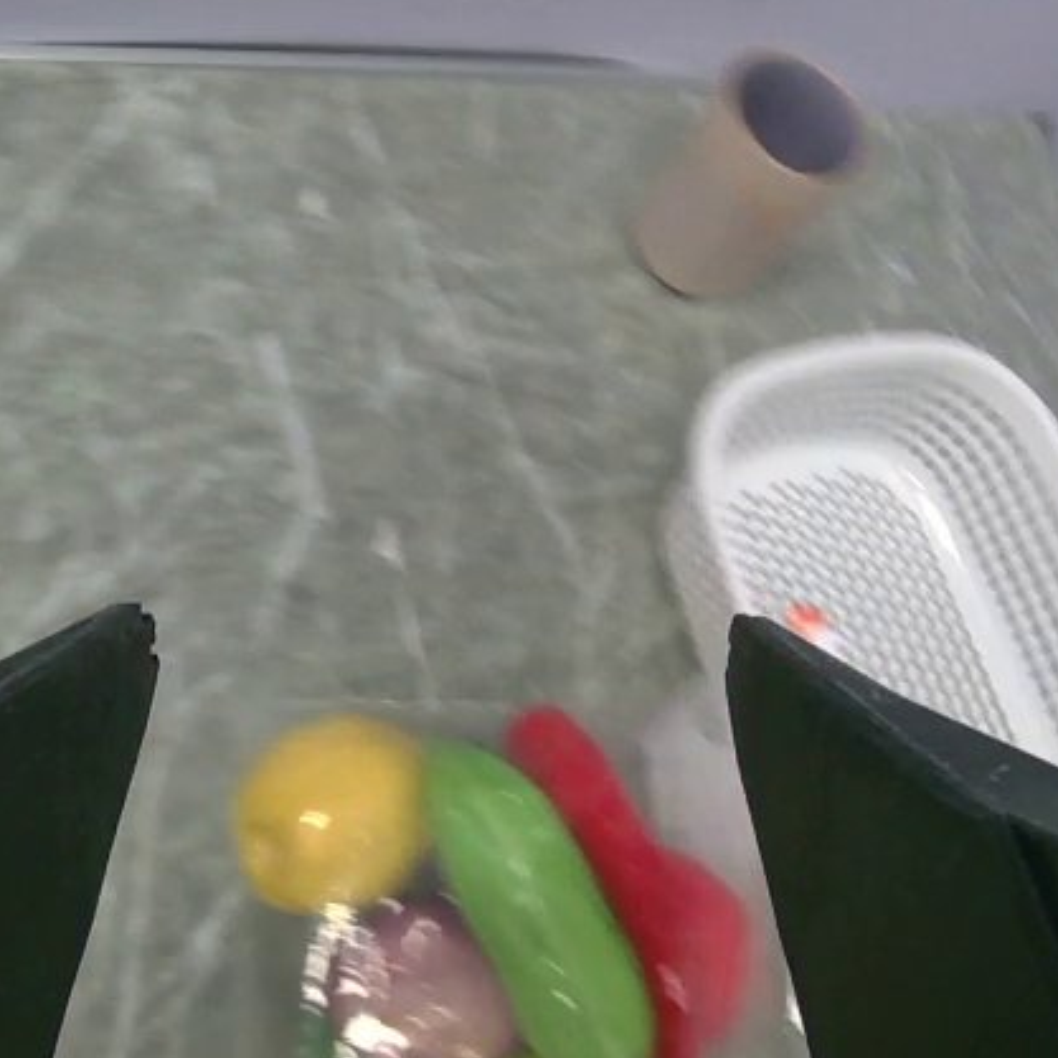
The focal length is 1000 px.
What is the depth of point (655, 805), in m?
0.462
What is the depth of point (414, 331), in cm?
52.6
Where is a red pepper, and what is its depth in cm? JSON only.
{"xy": [688, 927], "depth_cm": 35.6}
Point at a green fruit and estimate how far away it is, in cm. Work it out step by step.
Location: (523, 884)
Edges: (479, 940), (595, 883)
Size in the image = √((595 − 479)² + (940 − 883)²) = 129 px
Actual size ≈ 4.4 cm
Distance = focal length × actual size / size in the image = 1000 × 4.4 / 129 = 34.1 cm
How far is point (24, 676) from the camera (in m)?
0.111
